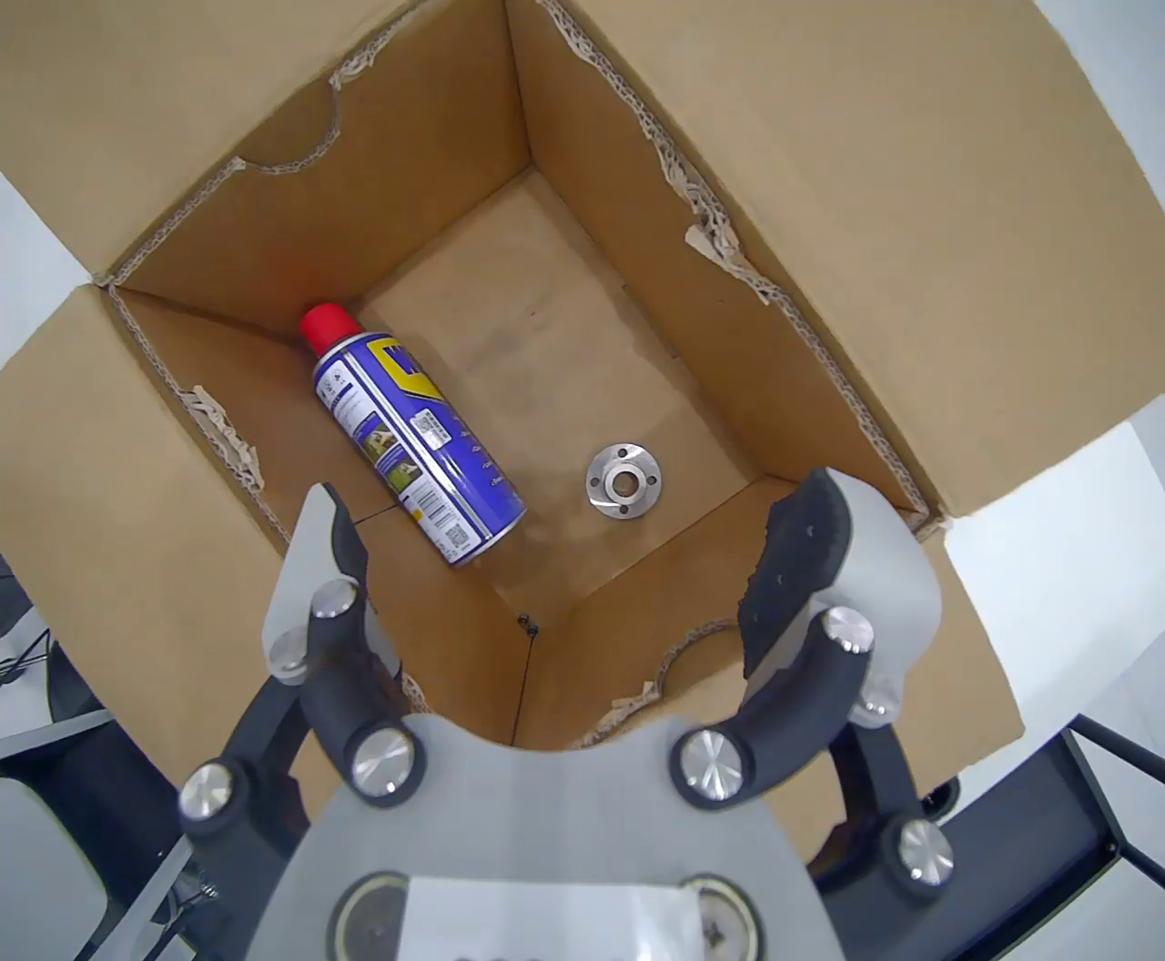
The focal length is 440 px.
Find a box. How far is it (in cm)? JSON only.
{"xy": [818, 228], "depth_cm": 15.7}
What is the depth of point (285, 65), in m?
0.164
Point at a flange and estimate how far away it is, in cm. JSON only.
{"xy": [625, 479], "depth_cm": 32.8}
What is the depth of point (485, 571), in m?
0.338
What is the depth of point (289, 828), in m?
0.064
